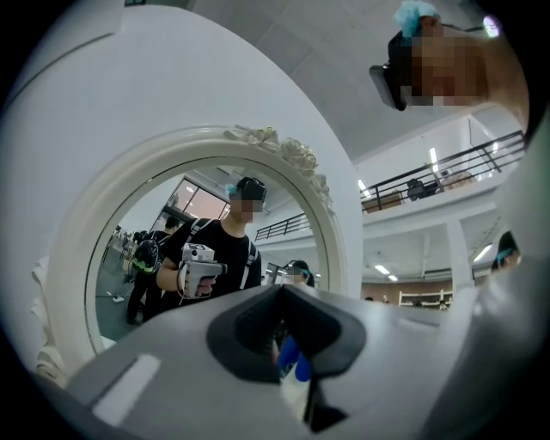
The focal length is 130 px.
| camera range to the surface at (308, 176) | 11.1 inches. |
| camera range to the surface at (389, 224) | 75.4 inches. |
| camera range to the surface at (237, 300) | 3.0 inches. |
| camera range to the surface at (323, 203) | 11.9 inches. |
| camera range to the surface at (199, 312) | 2.2 inches. |
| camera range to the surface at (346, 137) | 126.2 inches. |
